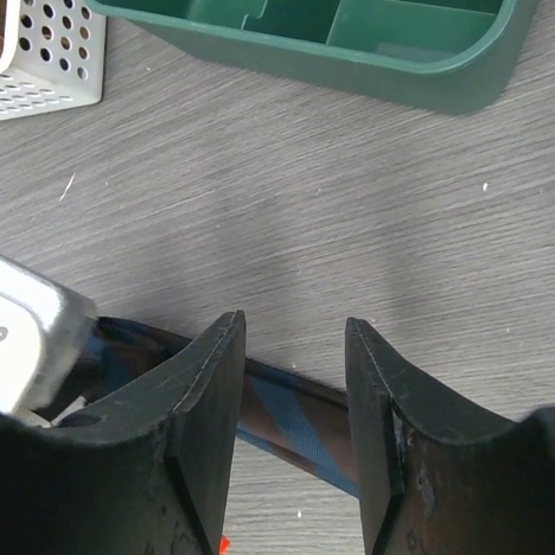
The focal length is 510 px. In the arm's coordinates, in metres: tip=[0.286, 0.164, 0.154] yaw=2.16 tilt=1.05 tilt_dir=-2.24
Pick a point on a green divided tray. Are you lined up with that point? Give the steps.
Green divided tray: pixel (415, 45)
Spot straight below the gripper: (421, 325)
Offset right in the picture: about 0.000 m
Offset up in the picture: about 0.154 m
Picture right, in the arm's axes = (cos(yaw), sin(yaw)) = (cos(2.16), sin(2.16)) = (-0.556, 0.831)
Picture up, in the arm's axes = (-sin(yaw), cos(yaw)) = (-0.831, -0.556)
Move = offset right * picture right + offset up * picture up = 0.000 * (-0.556, 0.831) + 0.154 * (-0.831, -0.556) = (-0.128, -0.086) m
New position = tip + move = (0.286, 0.164) + (-0.128, -0.086) = (0.158, 0.078) m
Length of the move = sqrt((-0.128)^2 + (-0.086)^2) = 0.154 m
Lined up (within 0.02 m)? 0.154 >= 0.02, so no
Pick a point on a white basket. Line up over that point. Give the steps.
White basket: pixel (45, 80)
Spot straight below the gripper: (421, 325)
Offset right in the picture: about -0.231 m
Offset up in the picture: about 0.159 m
Picture right, in the arm's axes = (cos(yaw), sin(yaw)) = (cos(2.16), sin(2.16)) = (-0.556, 0.831)
Picture up, in the arm's axes = (-sin(yaw), cos(yaw)) = (-0.831, -0.556)
Move = offset right * picture right + offset up * picture up = -0.231 * (-0.556, 0.831) + 0.159 * (-0.831, -0.556) = (-0.004, -0.280) m
New position = tip + move = (0.286, 0.164) + (-0.004, -0.280) = (0.282, -0.116) m
Length of the move = sqrt((-0.004)^2 + (-0.280)^2) = 0.280 m
Lined up to begin with (within 0.02 m)? 0.280 >= 0.02, so no
